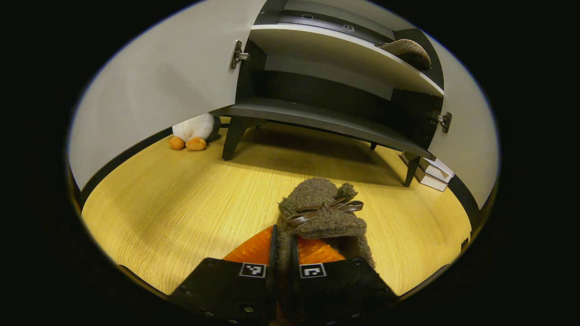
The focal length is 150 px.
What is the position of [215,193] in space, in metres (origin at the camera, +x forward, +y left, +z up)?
(0.190, 0.107, -0.047)

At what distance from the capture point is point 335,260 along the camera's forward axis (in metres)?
0.075

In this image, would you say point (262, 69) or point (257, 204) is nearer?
point (257, 204)

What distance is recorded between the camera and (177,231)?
0.118 m

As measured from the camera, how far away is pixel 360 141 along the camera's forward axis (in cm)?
53.0

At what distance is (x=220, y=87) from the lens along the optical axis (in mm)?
150

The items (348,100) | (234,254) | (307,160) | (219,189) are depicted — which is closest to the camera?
(234,254)

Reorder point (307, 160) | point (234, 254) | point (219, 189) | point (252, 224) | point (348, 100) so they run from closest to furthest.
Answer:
point (234, 254) < point (252, 224) < point (219, 189) < point (307, 160) < point (348, 100)

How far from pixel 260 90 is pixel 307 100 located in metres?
0.161

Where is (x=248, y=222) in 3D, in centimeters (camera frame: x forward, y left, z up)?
(15.9, 4.9, -8.0)

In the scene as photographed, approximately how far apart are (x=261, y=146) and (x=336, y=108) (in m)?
0.293

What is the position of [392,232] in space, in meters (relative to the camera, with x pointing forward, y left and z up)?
(0.161, -0.164, -0.122)

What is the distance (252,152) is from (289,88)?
277 mm

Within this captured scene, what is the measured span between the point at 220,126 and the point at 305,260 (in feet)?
1.251

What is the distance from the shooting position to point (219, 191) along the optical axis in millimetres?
195

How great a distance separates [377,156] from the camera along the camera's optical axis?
0.426 metres

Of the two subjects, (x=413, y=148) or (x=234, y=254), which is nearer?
(x=234, y=254)

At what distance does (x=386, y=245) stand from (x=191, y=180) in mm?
323

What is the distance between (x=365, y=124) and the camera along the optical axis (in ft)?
0.938

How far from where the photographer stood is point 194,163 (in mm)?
240

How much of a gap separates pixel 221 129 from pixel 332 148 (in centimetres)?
34.2

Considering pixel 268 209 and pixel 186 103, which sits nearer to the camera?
pixel 186 103

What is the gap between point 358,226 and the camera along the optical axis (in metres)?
0.097
